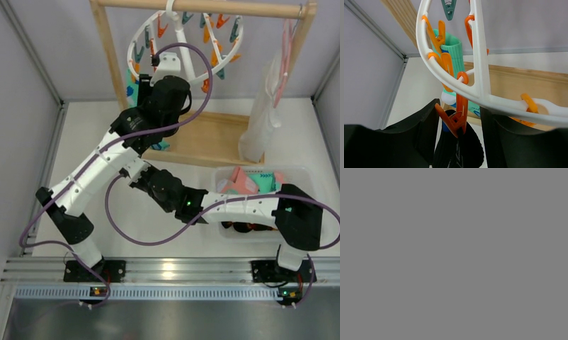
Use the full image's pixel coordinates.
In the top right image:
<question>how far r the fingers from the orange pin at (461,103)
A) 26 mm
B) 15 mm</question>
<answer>B</answer>
